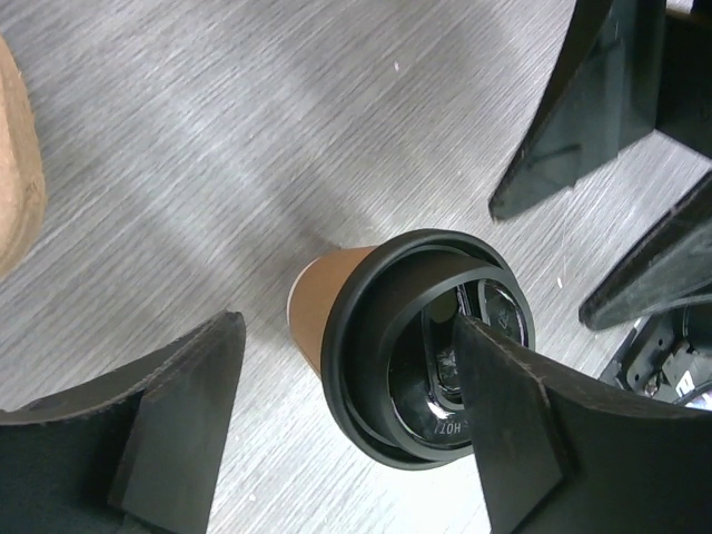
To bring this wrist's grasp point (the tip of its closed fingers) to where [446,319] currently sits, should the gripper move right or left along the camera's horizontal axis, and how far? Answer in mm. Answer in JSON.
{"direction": "right", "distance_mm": 33}

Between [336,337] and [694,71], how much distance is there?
15.8cm

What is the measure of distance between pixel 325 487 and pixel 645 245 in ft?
0.69

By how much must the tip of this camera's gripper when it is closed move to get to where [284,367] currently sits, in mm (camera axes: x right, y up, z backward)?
(-36, -34, -84)

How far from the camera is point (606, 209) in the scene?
33.8cm

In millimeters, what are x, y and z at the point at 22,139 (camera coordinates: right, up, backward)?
(-100, 39, -130)

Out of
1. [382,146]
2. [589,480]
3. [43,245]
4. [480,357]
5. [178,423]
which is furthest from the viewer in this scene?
[382,146]

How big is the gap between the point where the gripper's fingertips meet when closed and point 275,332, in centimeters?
9.0

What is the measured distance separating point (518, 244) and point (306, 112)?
0.17 meters

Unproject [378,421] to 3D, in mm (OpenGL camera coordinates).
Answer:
(7, -49, -141)

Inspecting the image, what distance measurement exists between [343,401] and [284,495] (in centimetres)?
13.1

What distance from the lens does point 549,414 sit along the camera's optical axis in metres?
0.08

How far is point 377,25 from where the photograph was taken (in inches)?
9.37

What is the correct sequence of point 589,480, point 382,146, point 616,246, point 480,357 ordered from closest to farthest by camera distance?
point 589,480, point 480,357, point 382,146, point 616,246

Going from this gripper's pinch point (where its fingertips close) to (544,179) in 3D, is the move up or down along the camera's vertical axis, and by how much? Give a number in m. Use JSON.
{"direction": "up", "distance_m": 0.055}

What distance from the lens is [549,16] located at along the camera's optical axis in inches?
11.50

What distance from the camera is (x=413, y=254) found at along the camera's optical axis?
0.501 feet

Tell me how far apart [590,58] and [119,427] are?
0.563 feet

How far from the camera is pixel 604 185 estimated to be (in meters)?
0.33

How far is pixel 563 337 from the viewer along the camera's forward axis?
33.0 cm

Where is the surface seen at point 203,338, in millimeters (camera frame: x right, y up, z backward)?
(-41, -18, -116)

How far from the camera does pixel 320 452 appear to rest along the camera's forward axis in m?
0.25

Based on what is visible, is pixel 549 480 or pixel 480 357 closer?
pixel 549 480

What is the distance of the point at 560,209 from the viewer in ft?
1.03

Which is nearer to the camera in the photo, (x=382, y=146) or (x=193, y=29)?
(x=193, y=29)

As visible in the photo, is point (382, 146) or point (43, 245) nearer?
point (43, 245)

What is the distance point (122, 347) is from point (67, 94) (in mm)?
111
